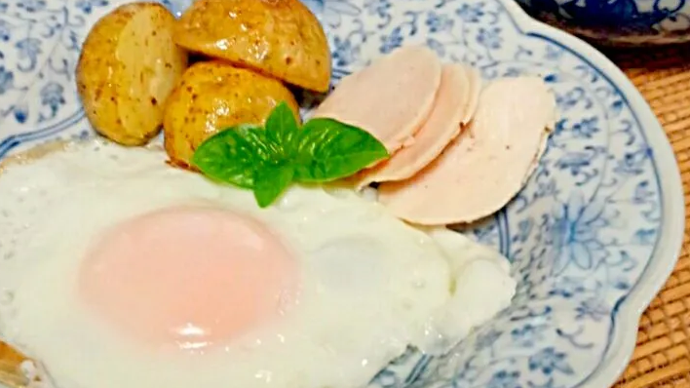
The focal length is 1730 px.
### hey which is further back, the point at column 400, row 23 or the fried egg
the point at column 400, row 23

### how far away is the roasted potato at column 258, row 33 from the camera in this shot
431 mm

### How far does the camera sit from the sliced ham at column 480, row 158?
418 mm

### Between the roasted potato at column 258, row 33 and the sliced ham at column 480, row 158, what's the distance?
64 mm

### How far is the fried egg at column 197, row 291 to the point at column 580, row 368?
88 mm

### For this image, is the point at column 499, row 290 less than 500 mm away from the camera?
yes

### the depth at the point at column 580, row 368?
360 mm

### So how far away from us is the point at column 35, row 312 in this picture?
384 mm

